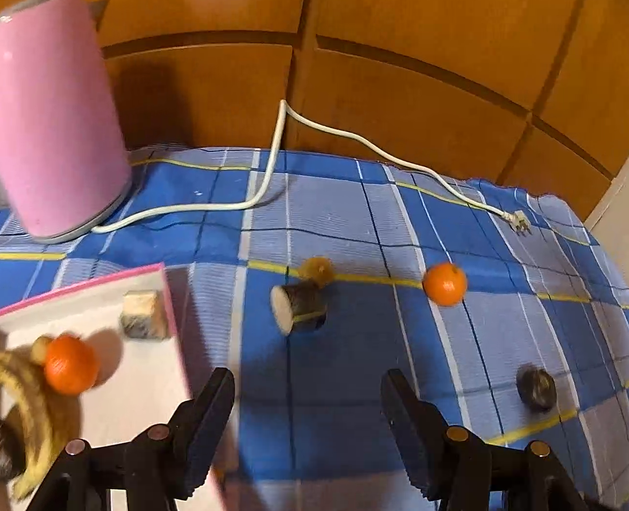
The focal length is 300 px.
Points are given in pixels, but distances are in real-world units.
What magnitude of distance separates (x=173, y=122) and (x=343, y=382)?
38.2 centimetres

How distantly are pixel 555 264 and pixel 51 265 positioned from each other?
0.637m

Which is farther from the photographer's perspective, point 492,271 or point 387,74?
point 387,74

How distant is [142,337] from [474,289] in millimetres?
301

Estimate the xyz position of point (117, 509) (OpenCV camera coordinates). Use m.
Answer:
(-0.115, 0.141, 0.096)

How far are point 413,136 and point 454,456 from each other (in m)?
0.433

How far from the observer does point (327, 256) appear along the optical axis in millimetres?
267

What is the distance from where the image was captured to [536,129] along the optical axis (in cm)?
38.4

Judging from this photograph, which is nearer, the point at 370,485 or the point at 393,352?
the point at 370,485

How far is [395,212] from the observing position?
0.333 m

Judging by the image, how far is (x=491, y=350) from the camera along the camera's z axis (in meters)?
0.233

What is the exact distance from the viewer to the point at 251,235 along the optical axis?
10.38 inches

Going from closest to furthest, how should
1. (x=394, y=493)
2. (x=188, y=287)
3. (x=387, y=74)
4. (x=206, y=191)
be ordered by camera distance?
(x=394, y=493)
(x=188, y=287)
(x=206, y=191)
(x=387, y=74)

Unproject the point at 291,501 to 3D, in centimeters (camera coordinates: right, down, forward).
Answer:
(-1.2, 13.7, 12.7)

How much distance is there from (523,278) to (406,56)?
32.2 cm

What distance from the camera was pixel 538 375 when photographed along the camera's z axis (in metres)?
0.198

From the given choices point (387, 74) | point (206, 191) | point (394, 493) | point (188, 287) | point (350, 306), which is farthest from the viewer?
point (387, 74)

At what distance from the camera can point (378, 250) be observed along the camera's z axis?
0.290 metres

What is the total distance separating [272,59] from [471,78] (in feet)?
0.900

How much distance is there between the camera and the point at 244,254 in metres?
0.243

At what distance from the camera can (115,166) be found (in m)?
0.239

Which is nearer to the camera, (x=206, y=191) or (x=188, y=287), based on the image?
(x=188, y=287)

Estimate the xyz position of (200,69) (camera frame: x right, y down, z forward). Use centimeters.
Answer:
(-14.0, -24.2, 30.8)
